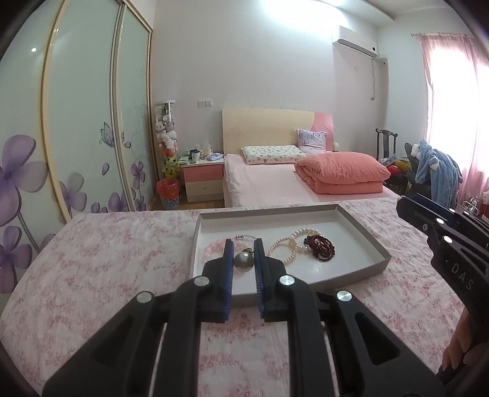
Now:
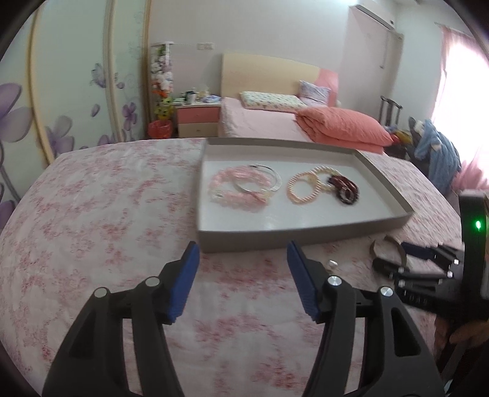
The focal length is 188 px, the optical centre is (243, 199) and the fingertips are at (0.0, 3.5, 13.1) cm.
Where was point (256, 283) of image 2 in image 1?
[233, 332]
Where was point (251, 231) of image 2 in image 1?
[233, 294]
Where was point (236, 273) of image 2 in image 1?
[218, 324]
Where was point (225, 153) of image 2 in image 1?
[216, 225]
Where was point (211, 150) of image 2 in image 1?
[204, 224]
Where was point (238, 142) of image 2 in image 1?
[227, 215]
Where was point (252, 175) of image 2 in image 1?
[238, 245]
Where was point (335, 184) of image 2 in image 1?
[311, 245]
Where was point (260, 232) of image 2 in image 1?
[240, 295]
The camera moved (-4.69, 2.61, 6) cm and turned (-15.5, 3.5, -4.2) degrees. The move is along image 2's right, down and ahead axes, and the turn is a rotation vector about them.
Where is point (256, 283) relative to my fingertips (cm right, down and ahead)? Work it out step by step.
Match in image 1: (233, 332)
Lens distortion: too large to triangulate
Depth by eye ≈ 16.3 cm
Right of the camera ≈ 1.2 cm
Down from the camera ≈ 7.9 cm
Offset = (right, down, depth) - fingertips = (1.2, 7.9, 16.3) - (0.0, 3.5, 13.1) = (1.2, 4.4, 3.2) cm
Between the fingers? no
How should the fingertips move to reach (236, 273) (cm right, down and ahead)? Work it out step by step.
Match in image 1: (218, 324)
Lens distortion: too large to triangulate
Depth by eye ≈ 17.0 cm
Right of the camera ≈ -0.7 cm
Down from the camera ≈ 7.1 cm
Offset = (right, down, depth) - fingertips = (-0.7, 7.1, 17.0) - (0.0, 3.5, 13.1) = (-0.7, 3.6, 3.9) cm
Between the fingers? no
